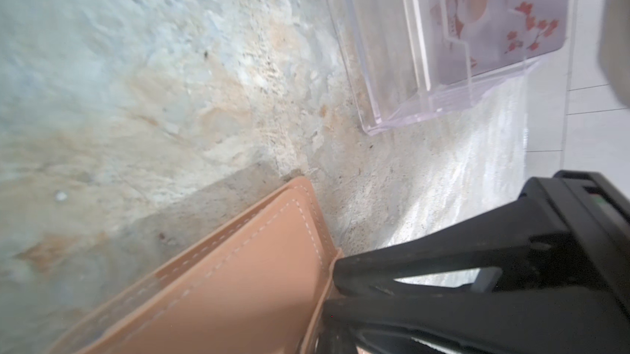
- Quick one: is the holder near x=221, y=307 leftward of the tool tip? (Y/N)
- Y
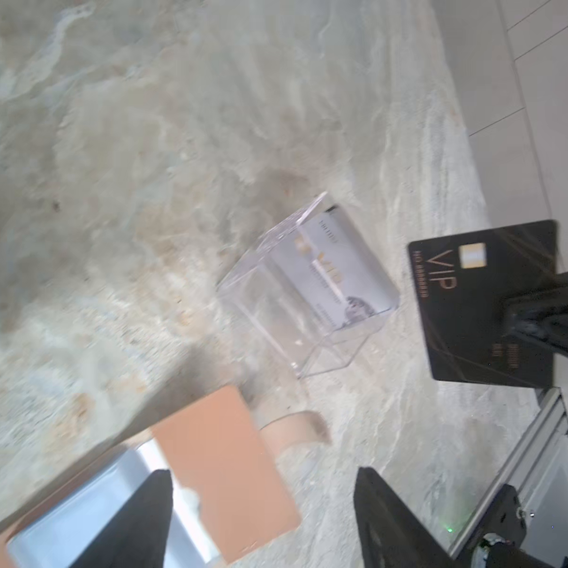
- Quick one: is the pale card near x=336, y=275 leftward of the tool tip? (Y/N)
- N
